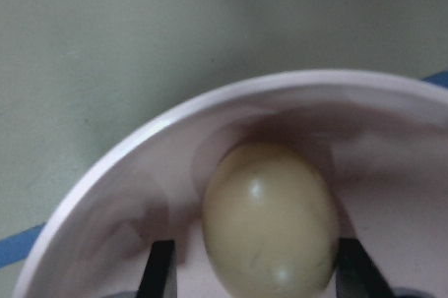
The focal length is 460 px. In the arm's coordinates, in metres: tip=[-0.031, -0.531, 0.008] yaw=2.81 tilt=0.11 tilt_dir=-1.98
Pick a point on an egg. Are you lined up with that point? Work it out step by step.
Egg: pixel (271, 228)
Spot straight below the gripper: (254, 266)
Offset right in the picture ≈ 0.003 m
Offset up in the picture ≈ 0.019 m
Picture right, in the arm's axes = (cos(yaw), sin(yaw)) = (cos(2.81), sin(2.81)) = (-0.946, 0.326)
Picture up, in the arm's axes = (-sin(yaw), cos(yaw)) = (-0.326, -0.946)
Move = offset right × picture right + offset up × picture up = 0.003 × (-0.946, 0.326) + 0.019 × (-0.326, -0.946) = (-0.009, -0.017) m
New position = tip + move = (-0.031, -0.531) + (-0.009, -0.017) = (-0.040, -0.548) m
Distance to move = √((-0.009)² + (-0.017)²) = 0.019 m
Lined up (within 0.02 m)? 0.019 < 0.02, so yes
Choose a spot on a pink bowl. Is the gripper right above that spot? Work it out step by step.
Pink bowl: pixel (433, 161)
Spot straight below the gripper: (254, 266)
Offset right in the picture ≈ 0.063 m
Offset up in the picture ≈ 0.035 m
Picture right, in the arm's axes = (cos(yaw), sin(yaw)) = (cos(2.81), sin(2.81)) = (-0.946, 0.326)
Picture up, in the arm's axes = (-sin(yaw), cos(yaw)) = (-0.326, -0.946)
Move = offset right × picture right + offset up × picture up = 0.063 × (-0.946, 0.326) + 0.035 × (-0.326, -0.946) = (-0.071, -0.013) m
New position = tip + move = (-0.031, -0.531) + (-0.071, -0.013) = (-0.102, -0.544) m
Distance to move = √((-0.071)² + (-0.013)²) = 0.072 m
Lined up (within 0.02 m)? 0.072 ≥ 0.02, so no
